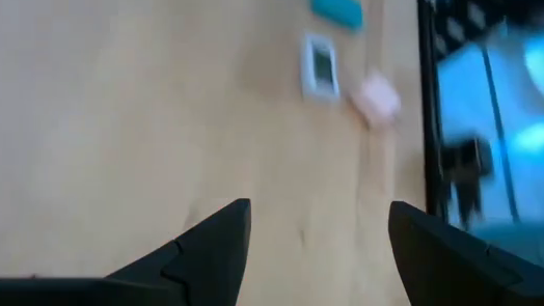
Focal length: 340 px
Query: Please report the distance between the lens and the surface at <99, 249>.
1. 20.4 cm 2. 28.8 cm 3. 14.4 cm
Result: 1. 20.4 cm
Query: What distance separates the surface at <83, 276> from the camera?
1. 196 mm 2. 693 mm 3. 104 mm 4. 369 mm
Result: 1. 196 mm
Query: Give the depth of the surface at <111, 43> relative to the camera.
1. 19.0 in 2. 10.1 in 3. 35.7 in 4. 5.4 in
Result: 2. 10.1 in
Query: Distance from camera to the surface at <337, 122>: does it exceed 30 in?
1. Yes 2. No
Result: 2. No
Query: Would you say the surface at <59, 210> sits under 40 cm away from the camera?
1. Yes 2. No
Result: 1. Yes
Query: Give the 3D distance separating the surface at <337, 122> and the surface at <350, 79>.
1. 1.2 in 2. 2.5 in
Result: 2. 2.5 in
